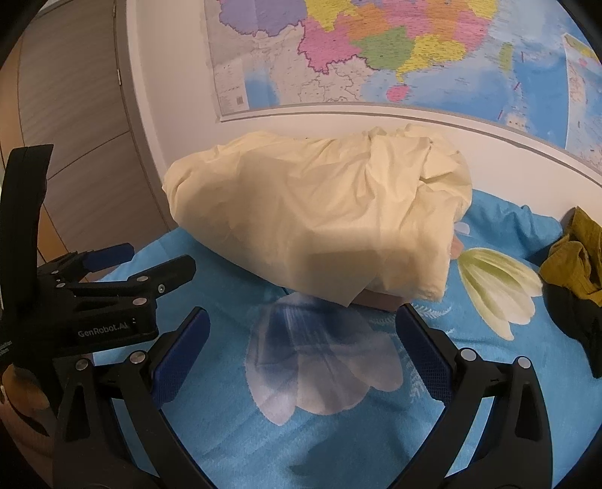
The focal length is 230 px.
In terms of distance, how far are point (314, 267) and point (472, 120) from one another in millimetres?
293

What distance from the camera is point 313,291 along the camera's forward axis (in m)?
0.193

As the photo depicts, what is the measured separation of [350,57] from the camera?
26.5 cm

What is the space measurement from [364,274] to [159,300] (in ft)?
0.830

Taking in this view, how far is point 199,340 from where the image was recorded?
92 millimetres

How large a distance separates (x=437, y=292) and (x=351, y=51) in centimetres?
35.0

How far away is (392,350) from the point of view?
168 mm

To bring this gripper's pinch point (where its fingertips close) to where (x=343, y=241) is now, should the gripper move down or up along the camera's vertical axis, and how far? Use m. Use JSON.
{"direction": "up", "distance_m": 0.038}

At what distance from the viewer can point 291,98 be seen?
377 millimetres

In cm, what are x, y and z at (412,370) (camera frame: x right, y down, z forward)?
(9.0, 10.2, 15.0)

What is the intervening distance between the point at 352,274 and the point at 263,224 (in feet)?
0.283

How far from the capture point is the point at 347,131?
36.0 cm

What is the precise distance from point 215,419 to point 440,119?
0.428 m

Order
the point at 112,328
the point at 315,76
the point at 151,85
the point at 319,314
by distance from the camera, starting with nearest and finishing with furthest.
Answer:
the point at 112,328 < the point at 319,314 < the point at 315,76 < the point at 151,85

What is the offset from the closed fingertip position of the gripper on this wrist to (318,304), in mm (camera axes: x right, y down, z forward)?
(16, 23, 91)

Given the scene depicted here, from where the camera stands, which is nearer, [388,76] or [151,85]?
[388,76]

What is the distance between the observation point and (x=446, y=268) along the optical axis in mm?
138

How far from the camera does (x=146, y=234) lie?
100.3 centimetres

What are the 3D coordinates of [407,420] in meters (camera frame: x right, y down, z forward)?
(0.078, 0.129, 0.118)

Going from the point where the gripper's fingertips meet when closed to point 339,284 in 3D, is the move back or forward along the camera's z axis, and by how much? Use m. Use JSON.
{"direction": "forward", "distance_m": 0.045}

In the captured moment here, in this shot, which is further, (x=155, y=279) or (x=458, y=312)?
(x=458, y=312)

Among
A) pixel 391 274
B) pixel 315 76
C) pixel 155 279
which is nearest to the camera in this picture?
pixel 155 279

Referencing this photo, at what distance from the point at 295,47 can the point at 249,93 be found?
0.162m

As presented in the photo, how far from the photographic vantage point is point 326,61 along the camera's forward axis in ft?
0.953

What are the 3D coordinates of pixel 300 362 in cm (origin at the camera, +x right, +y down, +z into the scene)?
(0.0, 9.8, 17.5)

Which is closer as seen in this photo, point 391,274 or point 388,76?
point 391,274

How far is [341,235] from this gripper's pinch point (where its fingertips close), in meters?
0.060
